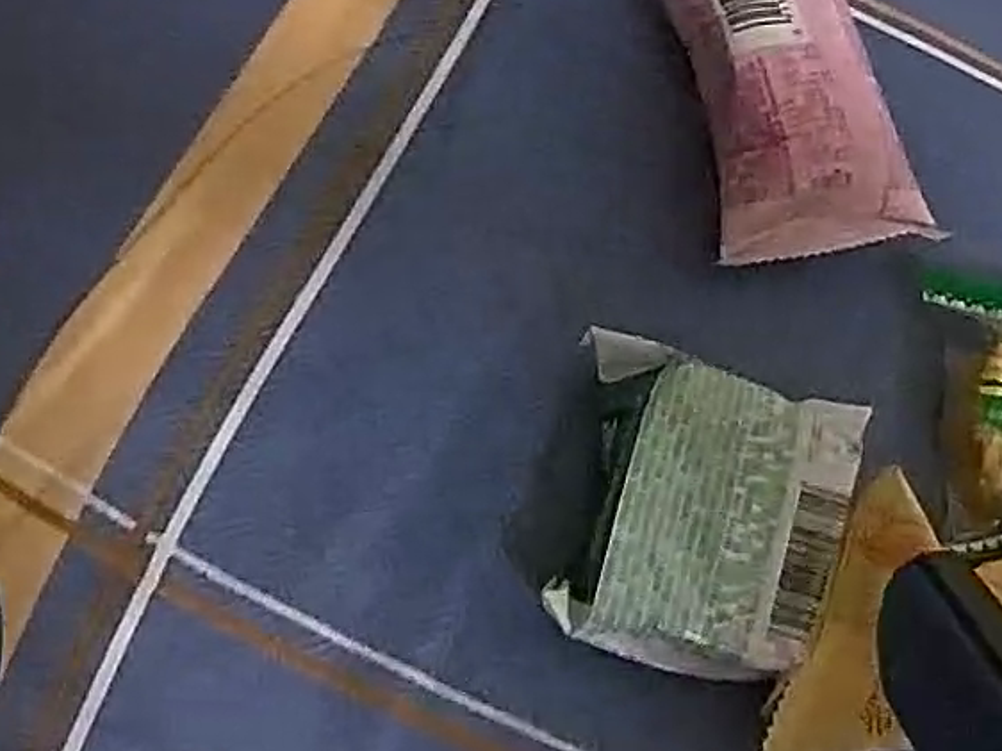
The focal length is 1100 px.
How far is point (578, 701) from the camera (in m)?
0.218
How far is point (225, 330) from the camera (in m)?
0.245
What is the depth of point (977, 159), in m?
0.292
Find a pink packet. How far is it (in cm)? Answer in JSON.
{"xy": [808, 150], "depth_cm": 24.9}
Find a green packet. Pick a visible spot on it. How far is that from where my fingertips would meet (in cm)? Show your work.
Where the fingertips would meet: at (429, 539), depth ≈ 13.1 cm
Green packet: at (728, 480), depth ≈ 21.7 cm
Forward = object depth - fingertip depth = 21.7 - 13.1 = 8.6 cm
Right of the fingertips ≈ 6.1 cm
Down from the fingertips ≈ 1.2 cm
Total distance = sqrt(forward^2 + right^2 + down^2) = sqrt(8.6^2 + 6.1^2 + 1.2^2) = 10.6 cm
